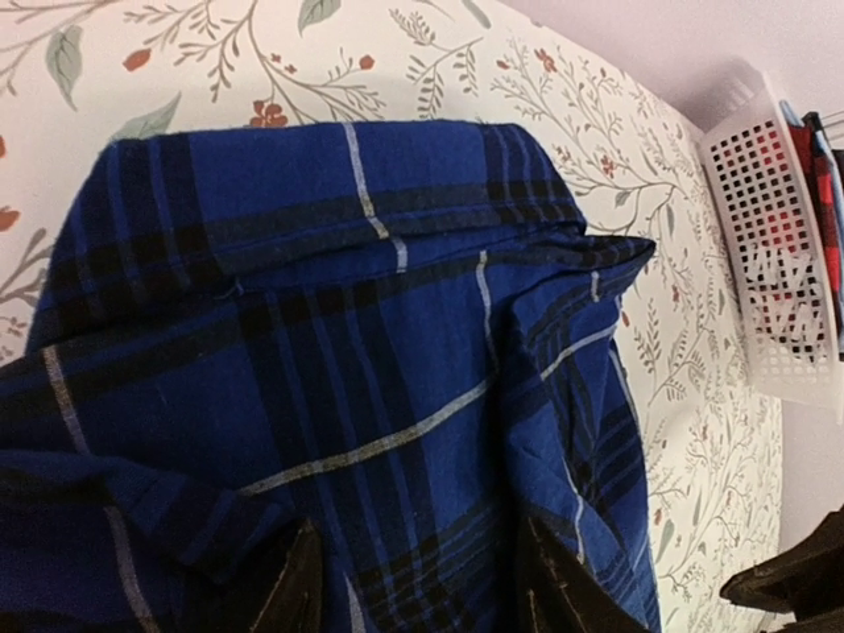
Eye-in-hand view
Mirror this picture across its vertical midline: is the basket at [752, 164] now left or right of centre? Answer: Left.
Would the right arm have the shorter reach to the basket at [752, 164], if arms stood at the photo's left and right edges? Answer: Yes.
